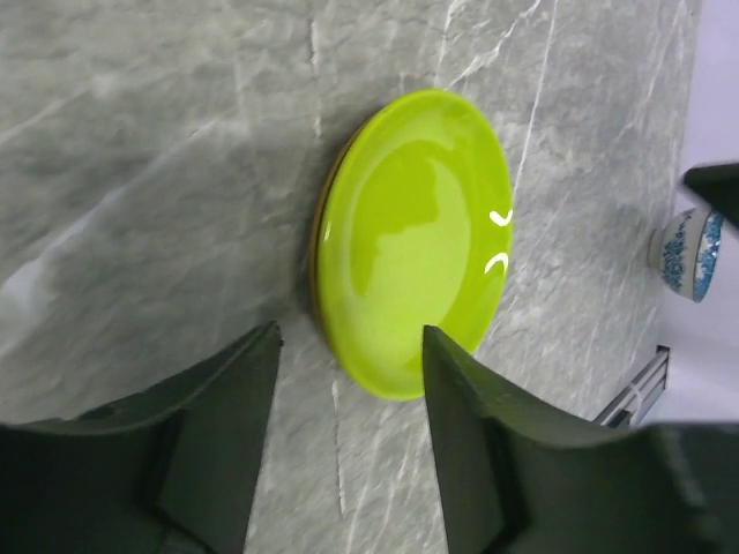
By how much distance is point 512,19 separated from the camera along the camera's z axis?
27.8 cm

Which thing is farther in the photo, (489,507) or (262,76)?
(262,76)

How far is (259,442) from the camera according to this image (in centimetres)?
12.1

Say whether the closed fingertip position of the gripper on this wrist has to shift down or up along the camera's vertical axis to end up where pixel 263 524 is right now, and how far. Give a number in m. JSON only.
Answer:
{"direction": "down", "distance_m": 0.096}

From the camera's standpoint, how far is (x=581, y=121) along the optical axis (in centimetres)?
36.7

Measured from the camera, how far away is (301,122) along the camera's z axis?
188 millimetres

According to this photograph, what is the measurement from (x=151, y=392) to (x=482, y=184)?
0.711 feet

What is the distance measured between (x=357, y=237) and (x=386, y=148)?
0.139 ft

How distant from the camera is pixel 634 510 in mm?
36

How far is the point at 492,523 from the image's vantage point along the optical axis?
6.8cm

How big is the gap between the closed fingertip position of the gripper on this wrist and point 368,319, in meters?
0.07

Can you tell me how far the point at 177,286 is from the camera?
164mm

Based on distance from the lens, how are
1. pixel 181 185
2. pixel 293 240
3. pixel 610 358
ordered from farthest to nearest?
pixel 610 358 > pixel 293 240 > pixel 181 185

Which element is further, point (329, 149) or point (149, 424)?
point (329, 149)

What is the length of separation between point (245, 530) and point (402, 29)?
0.22 meters

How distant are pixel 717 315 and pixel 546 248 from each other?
0.47 metres

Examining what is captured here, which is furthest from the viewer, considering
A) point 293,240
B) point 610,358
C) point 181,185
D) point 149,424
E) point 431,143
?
point 610,358

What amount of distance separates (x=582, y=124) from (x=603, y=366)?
27.9 cm

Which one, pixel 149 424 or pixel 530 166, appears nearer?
pixel 149 424

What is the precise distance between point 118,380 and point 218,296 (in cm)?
4.5

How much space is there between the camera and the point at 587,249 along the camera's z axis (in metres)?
0.42

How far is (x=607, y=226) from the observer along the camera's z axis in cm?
44.6

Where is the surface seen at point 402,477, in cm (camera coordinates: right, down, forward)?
(2.1, 12.1, 27.6)

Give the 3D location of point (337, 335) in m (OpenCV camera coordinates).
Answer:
(-0.013, 0.023, 0.191)

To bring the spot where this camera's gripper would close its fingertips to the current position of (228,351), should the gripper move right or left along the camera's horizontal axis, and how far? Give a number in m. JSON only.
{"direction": "left", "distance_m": 0.029}

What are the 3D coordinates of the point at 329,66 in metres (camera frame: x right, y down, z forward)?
(-0.016, -0.092, 0.193)

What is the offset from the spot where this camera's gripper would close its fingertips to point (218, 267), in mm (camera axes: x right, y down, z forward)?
(-51, -23, 24)
